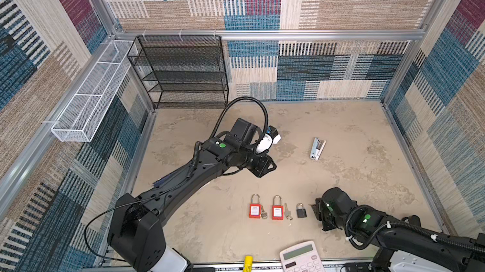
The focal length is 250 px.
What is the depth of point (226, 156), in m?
0.572
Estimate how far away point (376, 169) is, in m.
0.999
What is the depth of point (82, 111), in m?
0.735
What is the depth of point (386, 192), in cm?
93.0
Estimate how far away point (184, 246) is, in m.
0.806
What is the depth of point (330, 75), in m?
1.179
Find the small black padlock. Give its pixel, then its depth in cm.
(301, 212), 88.2 cm
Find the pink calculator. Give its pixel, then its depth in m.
(305, 269), 0.747 m
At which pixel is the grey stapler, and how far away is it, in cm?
(318, 145), 104.7 cm
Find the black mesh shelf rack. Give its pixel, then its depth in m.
(179, 72), 1.132 m
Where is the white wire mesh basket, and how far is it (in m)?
(80, 121), 0.711 m
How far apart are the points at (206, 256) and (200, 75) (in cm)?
75.6
